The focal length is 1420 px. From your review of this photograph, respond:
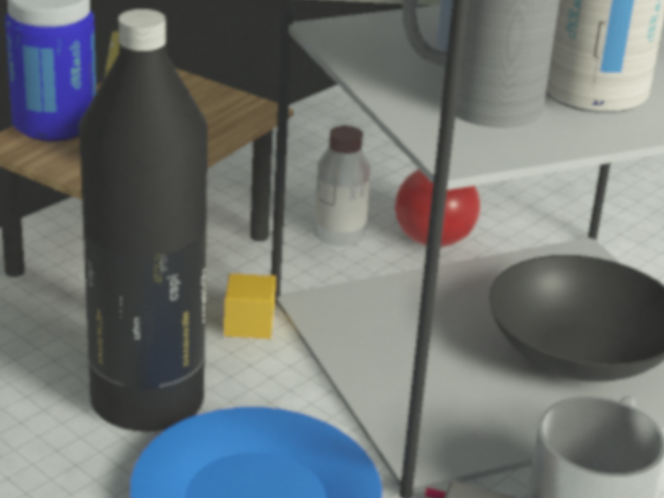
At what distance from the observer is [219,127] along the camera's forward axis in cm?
119.5

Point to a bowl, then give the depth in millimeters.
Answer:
[588,317], 1190 millimeters

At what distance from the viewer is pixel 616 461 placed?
1.01 m

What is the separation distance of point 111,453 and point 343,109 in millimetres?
607

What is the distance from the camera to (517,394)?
110.3 centimetres

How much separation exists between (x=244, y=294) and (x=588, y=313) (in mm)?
289

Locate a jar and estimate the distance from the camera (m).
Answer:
[51, 59], 1.112 m

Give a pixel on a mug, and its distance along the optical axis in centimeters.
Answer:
(499, 28), 90.2 centimeters

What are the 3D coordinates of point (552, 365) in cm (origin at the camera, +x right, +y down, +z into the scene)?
(16.7, 8.9, 108.5)

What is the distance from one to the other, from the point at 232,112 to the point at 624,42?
15.69 inches

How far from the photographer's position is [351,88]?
0.98 metres

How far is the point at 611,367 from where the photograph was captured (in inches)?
42.08

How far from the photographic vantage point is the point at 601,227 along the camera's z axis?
1339 mm

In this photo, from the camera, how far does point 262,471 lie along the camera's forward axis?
101.2cm

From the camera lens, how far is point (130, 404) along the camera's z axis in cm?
103.4

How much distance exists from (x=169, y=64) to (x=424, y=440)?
13.28 inches

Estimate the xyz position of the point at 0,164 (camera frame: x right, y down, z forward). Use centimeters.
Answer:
(-26.7, -6.8, 113.1)
